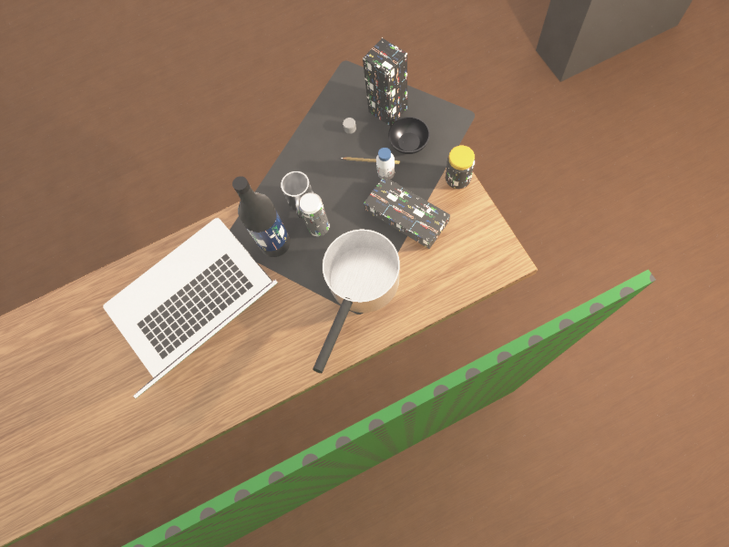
Operator: The mug at [295, 187] is how far from the bottle at [385, 163]?
Robot: 0.24 meters
Operator: what is distance between the bowl at [408, 135] and the can at [313, 214]
Robot: 0.37 meters
Operator: More than 0.8 meters between the camera and the bottle at [385, 163]? Return a boolean.
Robot: true
Operator: So is the bowl at [408, 135] further from the camera than 0.6 meters, would you say? Return a boolean.
Robot: true
Operator: how far is it the spot at [157, 379] to the spot at [16, 220]
Robot: 1.92 meters
Operator: Compute the depth of the spot at [200, 486] in camera coordinates.
Robot: 2.09 meters
Operator: please estimate depth for the spot at [16, 220]
Robot: 2.53 meters
Operator: By how much does the camera's distance to the spot at [568, 532] exceed its distance to the spot at [157, 379]?
Robot: 0.87 meters
